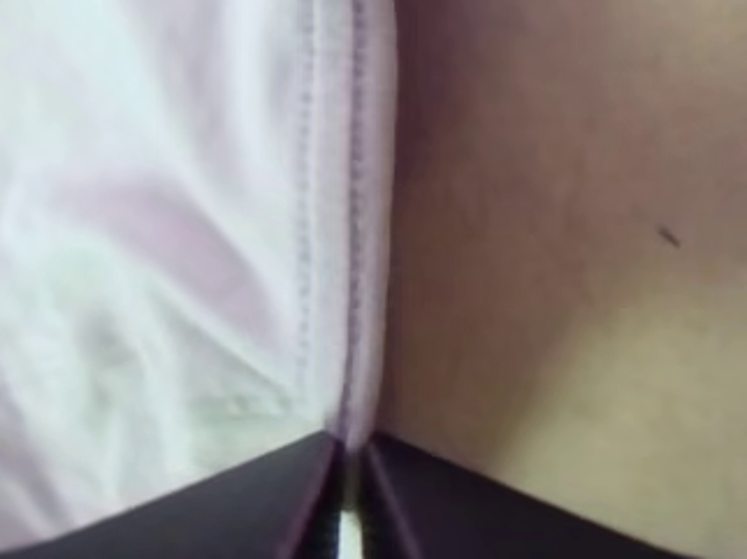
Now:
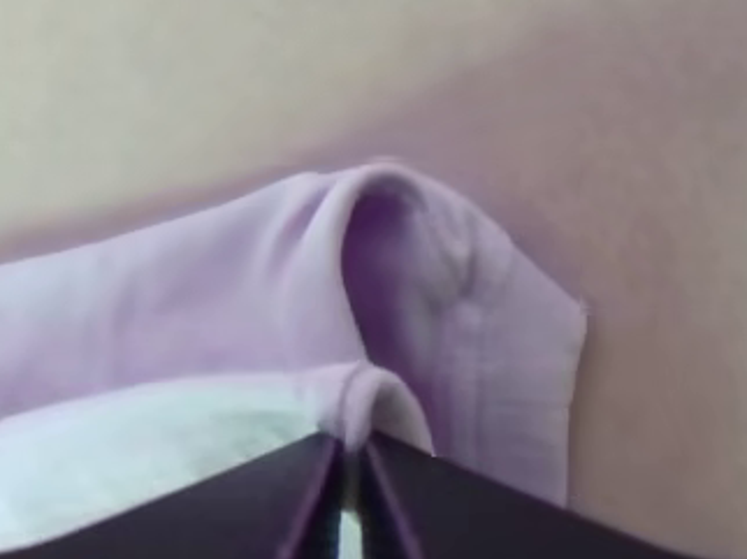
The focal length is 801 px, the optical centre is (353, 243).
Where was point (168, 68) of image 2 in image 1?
out of view
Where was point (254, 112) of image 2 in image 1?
out of view
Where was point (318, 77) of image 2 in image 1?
out of view
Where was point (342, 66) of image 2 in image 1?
out of view
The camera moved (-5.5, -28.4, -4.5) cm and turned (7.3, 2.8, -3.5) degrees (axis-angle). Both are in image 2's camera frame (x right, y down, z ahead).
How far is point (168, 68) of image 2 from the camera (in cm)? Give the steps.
Match in image 1: out of view, so can't triangulate
Depth by eye ≈ 19.8 cm
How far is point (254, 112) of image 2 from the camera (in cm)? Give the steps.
Match in image 1: out of view, so can't triangulate
Depth by eye ≈ 18.9 cm
